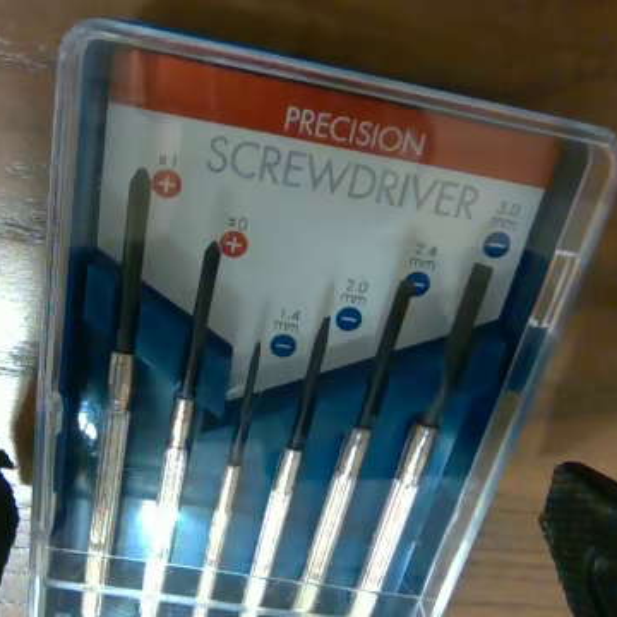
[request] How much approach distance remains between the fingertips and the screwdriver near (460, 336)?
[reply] about 7 mm
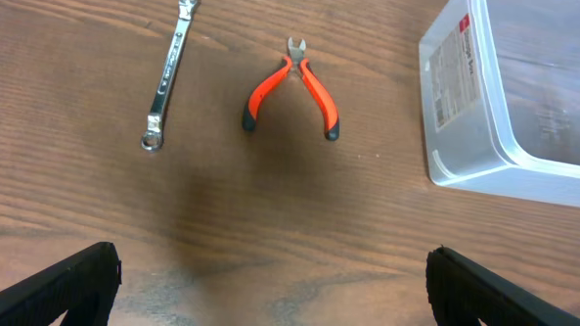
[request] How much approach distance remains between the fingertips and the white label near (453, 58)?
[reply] about 200 mm
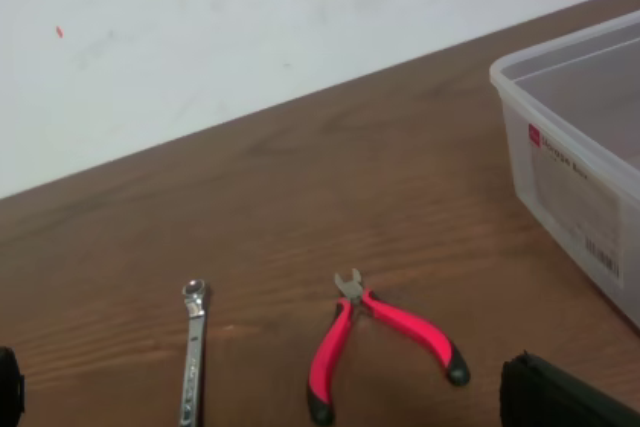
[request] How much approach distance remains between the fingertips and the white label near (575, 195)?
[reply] about 158 mm
